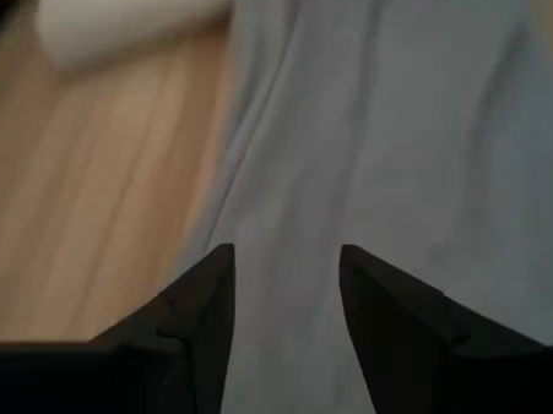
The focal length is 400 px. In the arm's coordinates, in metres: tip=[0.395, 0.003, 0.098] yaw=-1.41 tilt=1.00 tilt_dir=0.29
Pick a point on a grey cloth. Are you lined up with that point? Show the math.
Grey cloth: pixel (417, 151)
Spot straight below the gripper: (322, 360)
Error right in the picture ~ 0.067 m
Error up in the picture ~ 0.112 m
Picture right, in the arm's axes = (cos(yaw), sin(yaw)) = (cos(-1.41), sin(-1.41)) = (0.160, -0.987)
Picture up, in the arm's axes = (-sin(yaw), cos(yaw)) = (0.987, 0.160)
Move = error right * picture right + error up * picture up = 0.067 * (0.160, -0.987) + 0.112 * (0.987, 0.160) = (0.121, -0.048) m
Target = tip + move = (0.395, 0.003) + (0.121, -0.048) = (0.516, -0.045) m
Distance to move = sqrt(0.121**2 + (-0.048)**2) = 0.130 m
Lined up (within 0.02 m)? 0.130 >= 0.02, so no
